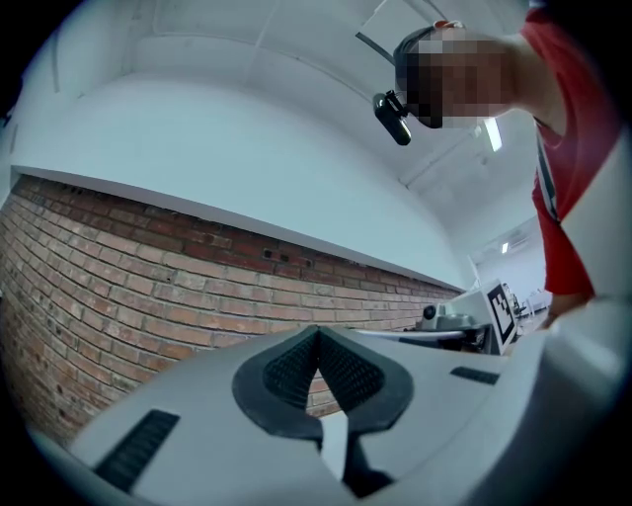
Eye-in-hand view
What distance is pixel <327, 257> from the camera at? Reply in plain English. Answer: Pixel <327, 257> is at a depth of 76.8 cm.
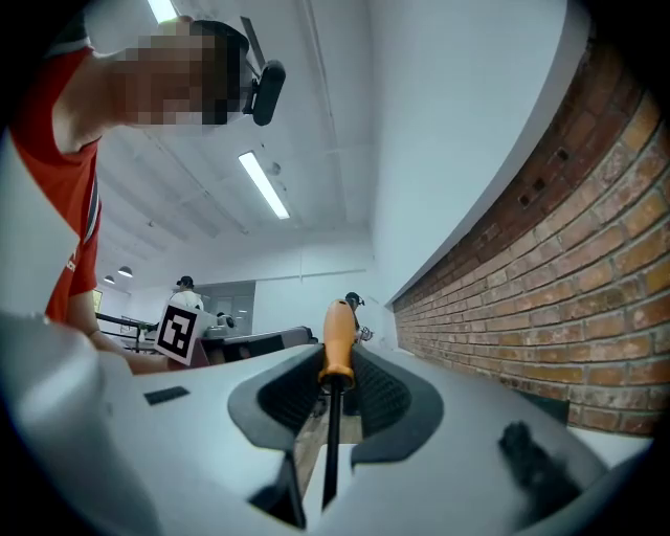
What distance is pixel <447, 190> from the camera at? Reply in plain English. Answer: Pixel <447, 190> is at a depth of 54.3 cm.
